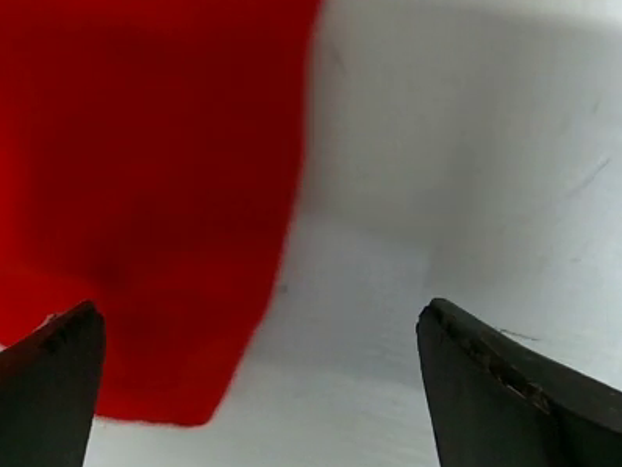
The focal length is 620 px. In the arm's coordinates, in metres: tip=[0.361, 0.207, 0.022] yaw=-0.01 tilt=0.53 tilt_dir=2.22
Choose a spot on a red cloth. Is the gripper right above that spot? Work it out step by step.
Red cloth: at (32, 46)
Where the gripper would land: (281, 275)
Offset right in the picture ≈ -0.065 m
Offset up in the picture ≈ 0.058 m
Picture right, in the arm's axes = (cos(yaw), sin(yaw)) = (cos(-0.01), sin(-0.01)) = (1.000, -0.010)
Picture up, in the arm's axes = (-sin(yaw), cos(yaw)) = (0.010, 1.000)
Move = offset right × picture right + offset up × picture up = -0.065 × (1.000, -0.010) + 0.058 × (0.010, 1.000) = (-0.064, 0.059) m
New position = tip + move = (0.361, 0.207) + (-0.064, 0.059) = (0.297, 0.266) m
Distance to move = √((-0.064)² + 0.059²) = 0.087 m
Lined up (within 0.02 m)? 0.087 ≥ 0.02, so no
